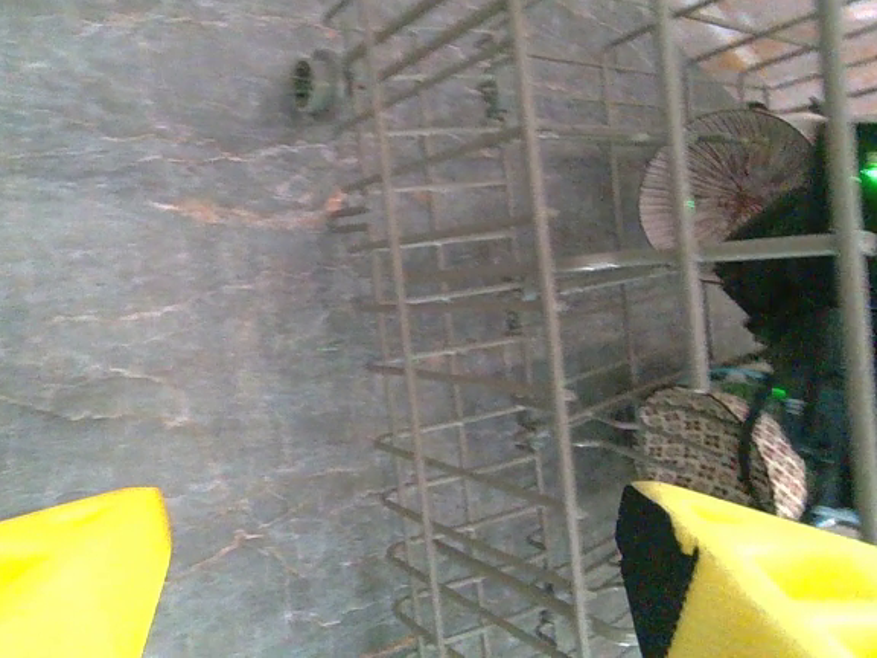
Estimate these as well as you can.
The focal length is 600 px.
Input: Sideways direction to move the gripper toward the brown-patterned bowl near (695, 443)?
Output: right
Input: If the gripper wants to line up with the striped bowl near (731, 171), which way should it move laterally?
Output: right
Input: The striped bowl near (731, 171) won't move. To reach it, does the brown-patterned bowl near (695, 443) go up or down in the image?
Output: up
